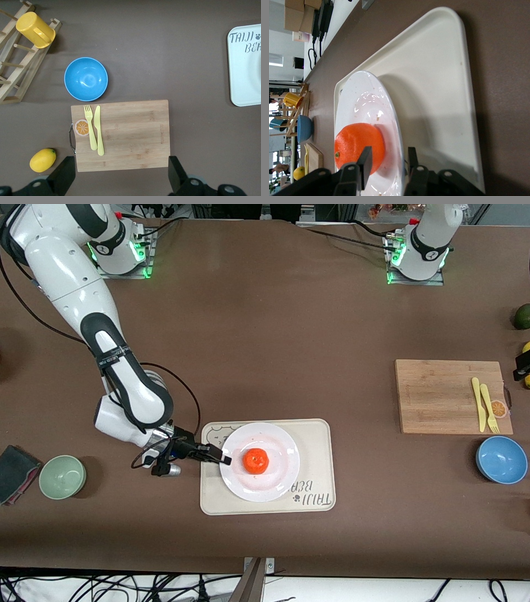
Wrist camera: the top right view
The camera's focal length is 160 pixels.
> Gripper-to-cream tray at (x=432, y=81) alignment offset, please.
4.5cm right, 7.7cm up
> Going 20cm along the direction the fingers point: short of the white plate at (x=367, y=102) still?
no
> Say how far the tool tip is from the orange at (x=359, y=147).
4.9cm
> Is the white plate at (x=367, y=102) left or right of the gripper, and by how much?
4.2cm left
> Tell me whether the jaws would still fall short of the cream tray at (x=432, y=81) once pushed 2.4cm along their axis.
no
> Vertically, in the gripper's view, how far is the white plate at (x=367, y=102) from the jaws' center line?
4.2cm up
